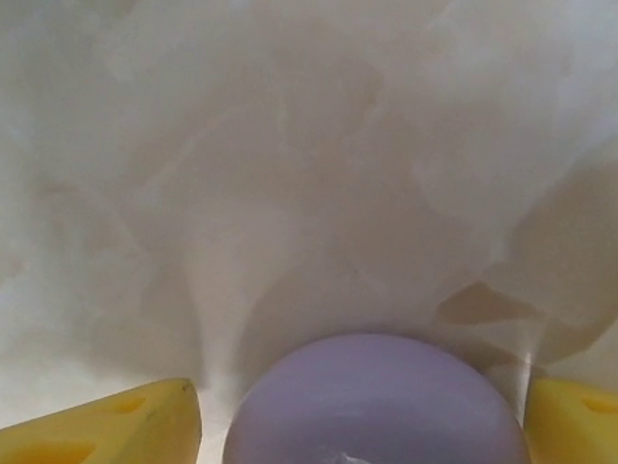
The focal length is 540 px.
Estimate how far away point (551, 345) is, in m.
0.09
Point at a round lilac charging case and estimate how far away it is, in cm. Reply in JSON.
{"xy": [376, 434], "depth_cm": 7.6}
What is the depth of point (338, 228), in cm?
8.5
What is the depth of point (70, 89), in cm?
8.2
